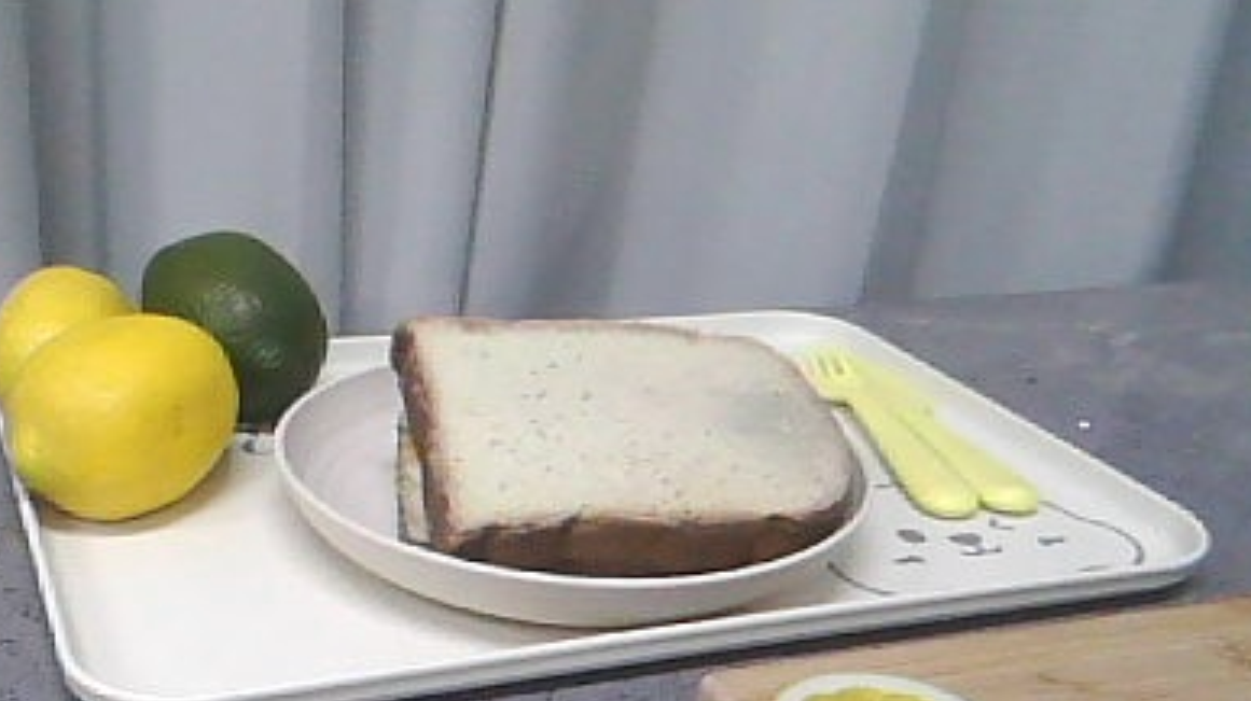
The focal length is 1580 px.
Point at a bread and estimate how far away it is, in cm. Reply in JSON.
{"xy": [573, 447], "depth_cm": 48.6}
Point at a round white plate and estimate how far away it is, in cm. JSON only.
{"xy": [334, 444], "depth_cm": 57.3}
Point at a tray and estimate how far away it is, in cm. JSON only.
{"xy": [198, 615], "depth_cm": 47.5}
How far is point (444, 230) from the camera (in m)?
0.71
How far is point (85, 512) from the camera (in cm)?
51.0
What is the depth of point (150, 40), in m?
0.66
